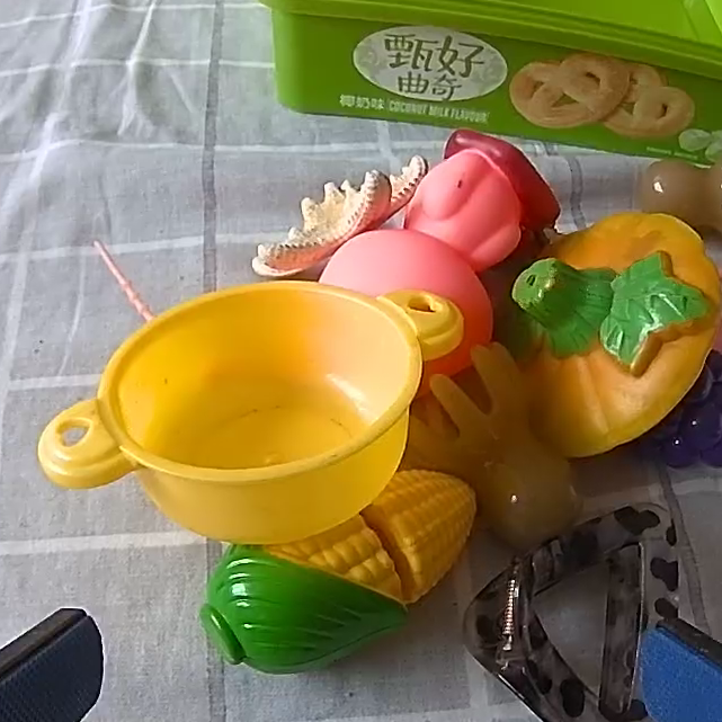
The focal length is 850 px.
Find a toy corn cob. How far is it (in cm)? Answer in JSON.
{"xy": [282, 608], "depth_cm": 19.4}
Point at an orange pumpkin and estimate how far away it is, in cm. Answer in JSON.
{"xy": [589, 406], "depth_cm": 23.1}
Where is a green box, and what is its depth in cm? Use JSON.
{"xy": [614, 54], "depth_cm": 28.8}
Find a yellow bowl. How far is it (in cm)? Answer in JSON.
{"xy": [257, 416], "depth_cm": 22.5}
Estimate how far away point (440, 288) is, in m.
0.235
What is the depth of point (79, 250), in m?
0.286
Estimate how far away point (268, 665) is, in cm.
19.9
